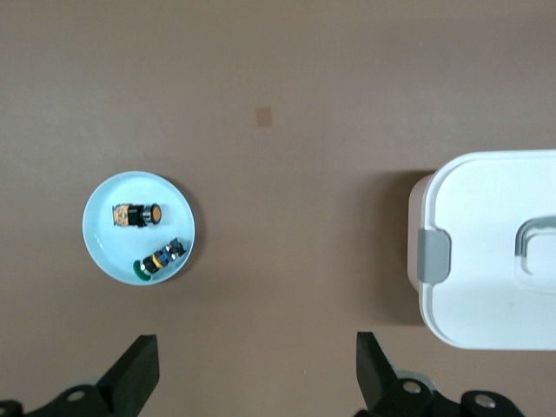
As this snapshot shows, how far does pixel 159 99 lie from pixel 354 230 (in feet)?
1.235

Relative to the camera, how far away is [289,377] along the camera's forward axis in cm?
57.7

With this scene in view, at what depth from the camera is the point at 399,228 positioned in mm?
541

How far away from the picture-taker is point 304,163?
1.761ft

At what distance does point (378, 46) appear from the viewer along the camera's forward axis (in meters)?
0.512

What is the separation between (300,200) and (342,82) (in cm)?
19.5

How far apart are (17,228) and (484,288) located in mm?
717

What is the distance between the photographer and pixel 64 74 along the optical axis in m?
0.538

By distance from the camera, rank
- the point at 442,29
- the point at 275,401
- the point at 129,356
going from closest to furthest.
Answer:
the point at 129,356
the point at 442,29
the point at 275,401

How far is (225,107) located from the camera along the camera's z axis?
0.533 m

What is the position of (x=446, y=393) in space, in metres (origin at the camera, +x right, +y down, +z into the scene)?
(0.281, 0.308, 0.566)

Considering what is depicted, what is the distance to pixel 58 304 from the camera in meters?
0.582

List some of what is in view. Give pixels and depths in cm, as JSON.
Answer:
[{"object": "blue plate", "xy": [107, 247], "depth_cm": 56.5}, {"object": "switch", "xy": [161, 259], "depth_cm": 52.4}]

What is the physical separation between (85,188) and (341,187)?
42.4 cm

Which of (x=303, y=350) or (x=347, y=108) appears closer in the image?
(x=347, y=108)

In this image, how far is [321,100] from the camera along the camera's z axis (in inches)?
20.67

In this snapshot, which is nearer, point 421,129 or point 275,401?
point 421,129

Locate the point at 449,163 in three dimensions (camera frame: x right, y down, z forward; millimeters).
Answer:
(198, -57, 393)
